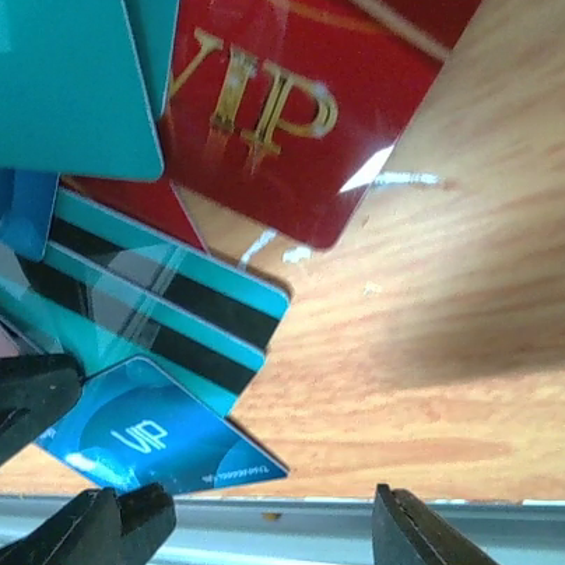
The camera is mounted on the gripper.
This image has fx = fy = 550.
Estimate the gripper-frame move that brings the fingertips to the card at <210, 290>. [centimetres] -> Estimate: 0.7cm to the left, 3.2cm up and 2.6cm forward.
